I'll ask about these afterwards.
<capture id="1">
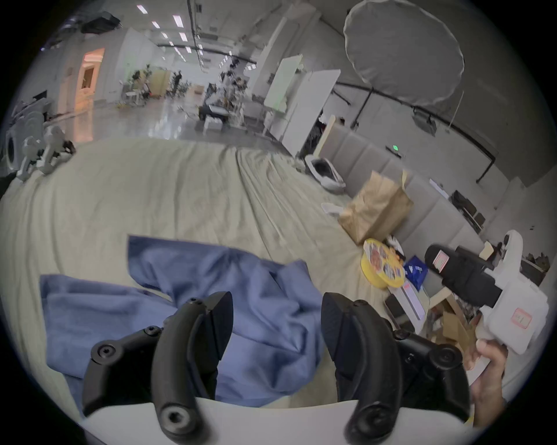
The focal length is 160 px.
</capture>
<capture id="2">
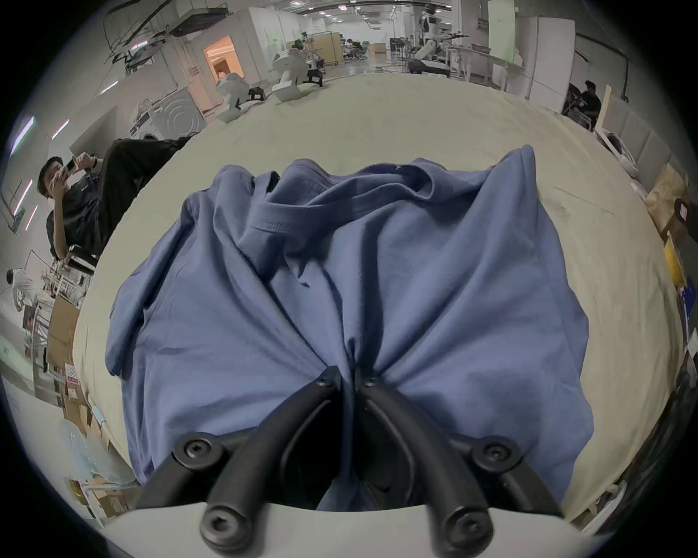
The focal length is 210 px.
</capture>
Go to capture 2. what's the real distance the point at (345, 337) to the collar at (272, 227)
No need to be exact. That's roughly 3 inches.
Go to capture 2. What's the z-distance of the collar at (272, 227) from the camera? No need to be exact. Somewhere near 5 inches.
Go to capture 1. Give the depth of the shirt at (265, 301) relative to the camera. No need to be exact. The camera is 10 inches from the shirt at (265, 301).
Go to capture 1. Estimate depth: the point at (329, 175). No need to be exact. Close to 35 inches.
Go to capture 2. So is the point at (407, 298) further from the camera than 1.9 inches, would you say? Yes
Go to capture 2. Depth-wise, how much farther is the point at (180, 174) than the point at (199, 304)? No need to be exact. The point at (180, 174) sits 6 inches further back.
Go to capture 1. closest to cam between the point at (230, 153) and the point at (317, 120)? Looks like the point at (230, 153).
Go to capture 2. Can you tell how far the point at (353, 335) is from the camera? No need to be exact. The point at (353, 335) sits about 4 inches away.
